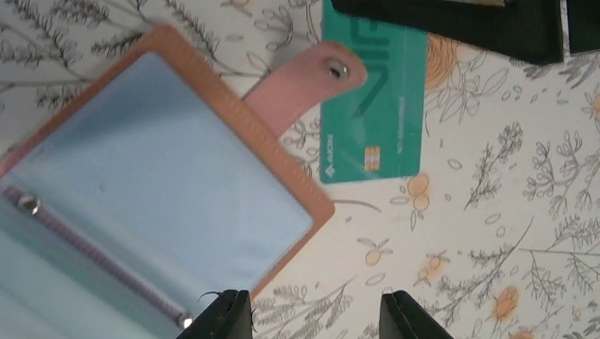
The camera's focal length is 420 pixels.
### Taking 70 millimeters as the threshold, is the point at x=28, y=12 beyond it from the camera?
Yep

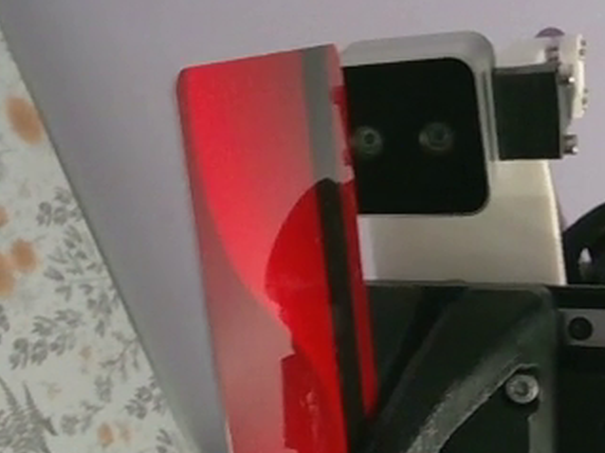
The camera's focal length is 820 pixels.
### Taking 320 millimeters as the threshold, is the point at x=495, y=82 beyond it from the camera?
Nope

